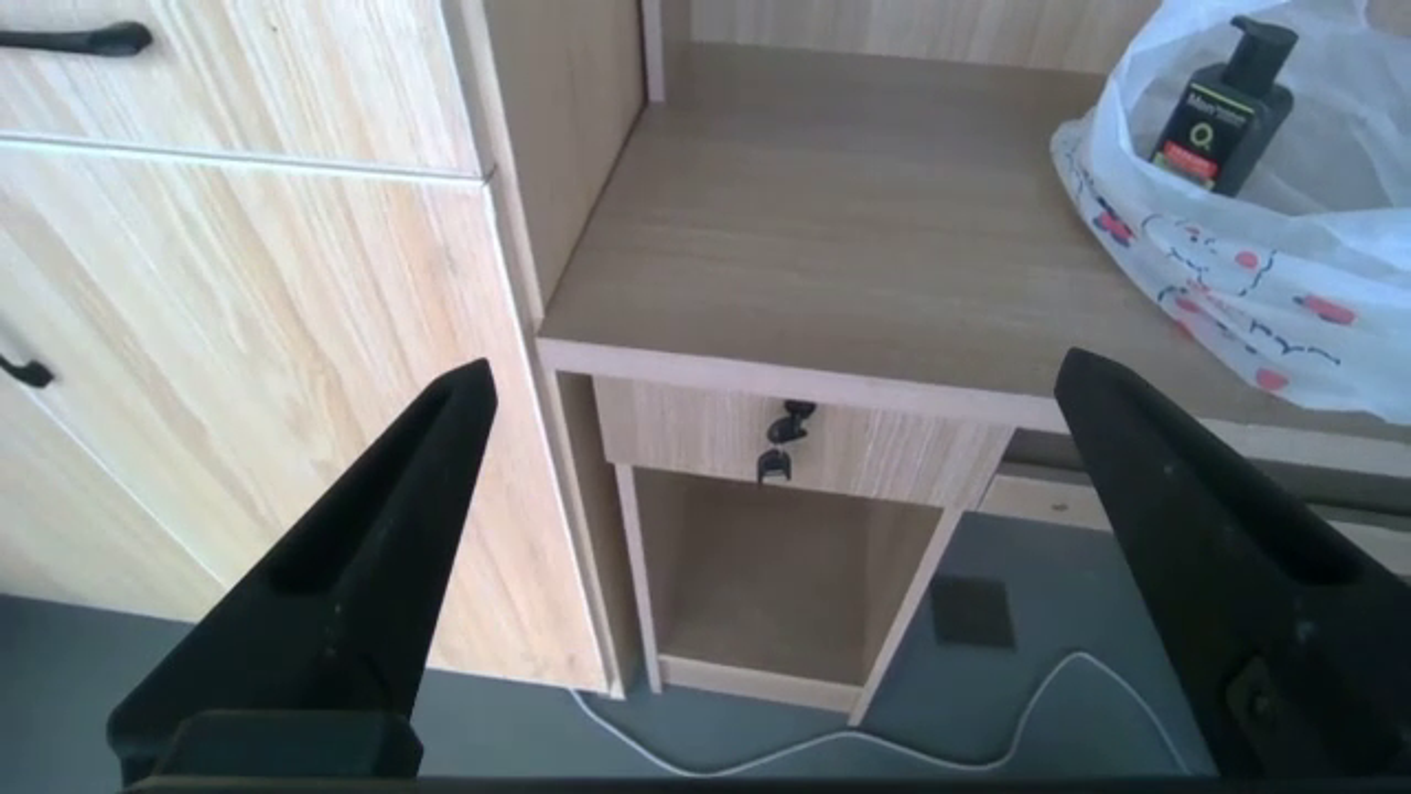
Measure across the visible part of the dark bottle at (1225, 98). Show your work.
Physical size ~ 6.5 cm
Edges: (1191, 81), (1277, 125)
Apparent size = sqrt((1277 - 1191)**2 + (125 - 81)**2) = 97 px
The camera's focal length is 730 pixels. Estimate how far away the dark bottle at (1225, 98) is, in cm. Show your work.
Depth = focal length * physical size / apparent size = 730 * 6.5 / 97 = 48.9 cm
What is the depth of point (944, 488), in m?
0.55
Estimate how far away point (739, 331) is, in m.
0.48
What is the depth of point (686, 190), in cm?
58.5
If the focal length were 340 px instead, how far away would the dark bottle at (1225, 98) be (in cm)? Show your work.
Depth = focal length * physical size / apparent size = 340 * 6.5 / 97 = 22.8 cm
